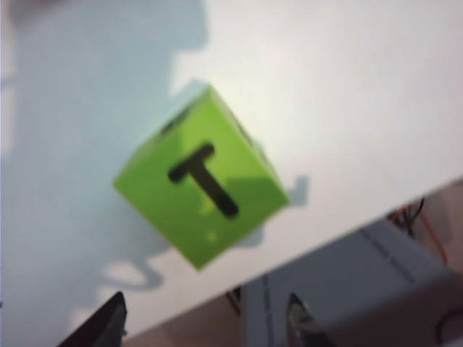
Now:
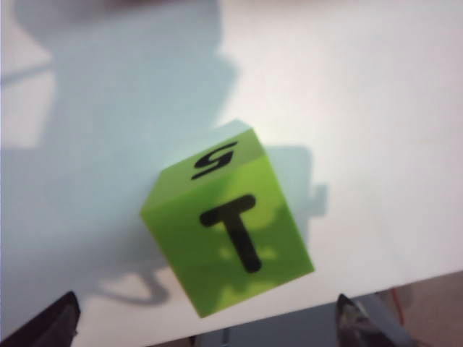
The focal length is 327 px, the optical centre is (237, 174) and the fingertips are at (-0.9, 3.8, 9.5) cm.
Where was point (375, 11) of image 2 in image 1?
out of view
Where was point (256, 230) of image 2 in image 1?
[224, 176]
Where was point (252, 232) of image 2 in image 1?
[221, 179]
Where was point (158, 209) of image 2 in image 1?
[128, 177]
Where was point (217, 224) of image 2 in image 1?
[185, 178]
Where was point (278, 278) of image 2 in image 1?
[257, 216]
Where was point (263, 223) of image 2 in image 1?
[228, 167]
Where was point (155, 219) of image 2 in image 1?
[128, 187]
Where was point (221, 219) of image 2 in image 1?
[187, 171]
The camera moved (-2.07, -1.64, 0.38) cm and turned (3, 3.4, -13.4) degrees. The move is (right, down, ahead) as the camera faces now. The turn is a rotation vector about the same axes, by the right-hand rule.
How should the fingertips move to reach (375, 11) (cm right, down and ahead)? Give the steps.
Match in image 1: out of view, so can't triangulate
Depth ≈ 14.7 cm
Right of the camera ≈ 6.1 cm
Down from the camera ≈ -7.2 cm
From the fingertips = (right, down, depth) − fingertips = (6.1, -7.2, 14.7) − (-0.9, 3.8, 9.5) = (7.0, -11.0, 5.2) cm
Would the fingertips close on that exact spot? no
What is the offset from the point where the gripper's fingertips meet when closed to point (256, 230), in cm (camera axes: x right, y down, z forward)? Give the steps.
Match in image 1: (224, 176)
Lens distortion: small
With the camera's turn undone = (224, 176) rotated by (-3, -3.4, 13.4) degrees = (203, 188)
Disparity in x = 203 − 256 = -53 px
Pixels from centre = 203 − 237 = -34 px
Depth = (focal length × move right − pixels from centre × move ahead) / disparity = (327 × (-2.07) − (-34) × 0.38) / (-53) = (-676.89 − (-12.92)) / (-53) = -663.97 / (-53) = 12.5 cm
Right of the camera = (x − centre x) × depth / focal length = (256 − 237) × 12.5 / 327 = 0.7 cm
Down from the camera = (y − centre y) × depth / focal length = (230 − 174) × 12.5 / 327 = 2.1 cm
From the fingertips = (right, down, depth) − fingertips = (0.7, 2.1, 12.5) − (-0.9, 3.8, 9.5) = (1.6, -1.7, 3.0) cm
Would the fingertips close on that exact spot? no
